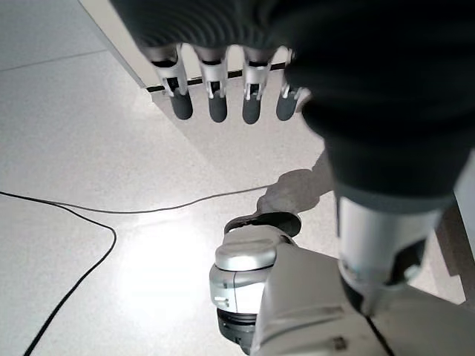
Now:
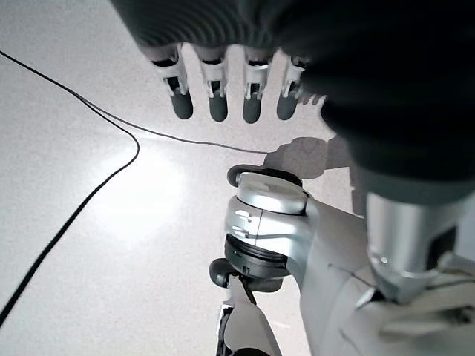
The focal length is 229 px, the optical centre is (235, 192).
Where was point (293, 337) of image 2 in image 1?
out of view
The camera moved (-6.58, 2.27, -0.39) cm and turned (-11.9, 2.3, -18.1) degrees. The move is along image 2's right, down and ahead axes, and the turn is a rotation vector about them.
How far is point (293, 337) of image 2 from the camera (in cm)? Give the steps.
Same point in image 1: out of view, so can't triangulate
Depth by eye ≈ 66.2 cm
